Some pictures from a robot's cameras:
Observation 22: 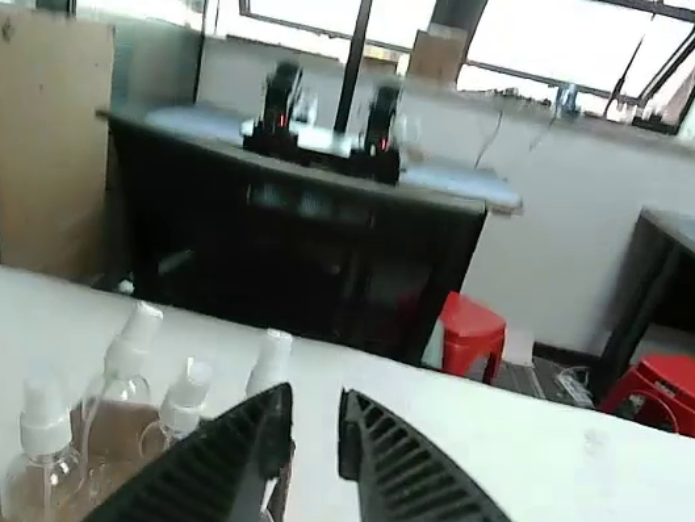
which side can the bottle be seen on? left
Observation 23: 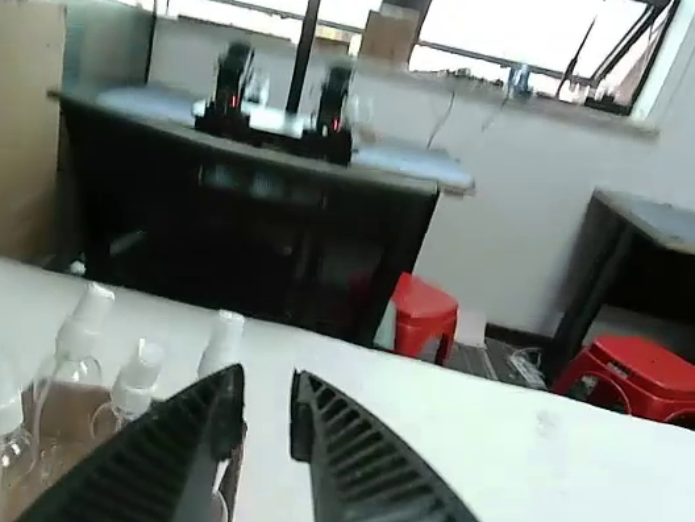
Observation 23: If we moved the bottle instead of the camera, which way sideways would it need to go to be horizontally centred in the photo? right
